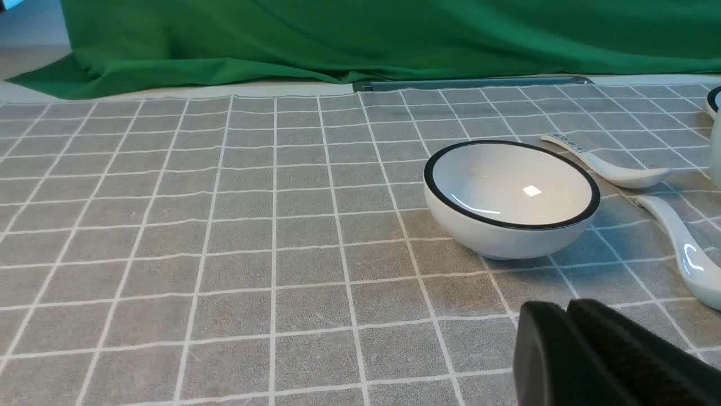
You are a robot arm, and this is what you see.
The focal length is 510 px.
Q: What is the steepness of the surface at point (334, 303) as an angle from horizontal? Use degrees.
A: 0
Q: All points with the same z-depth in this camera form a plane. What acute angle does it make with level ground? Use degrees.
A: 56
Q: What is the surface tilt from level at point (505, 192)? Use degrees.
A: 34
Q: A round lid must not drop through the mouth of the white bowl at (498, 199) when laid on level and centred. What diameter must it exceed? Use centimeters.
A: 10
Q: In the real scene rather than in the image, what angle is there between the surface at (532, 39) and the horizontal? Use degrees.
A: 65
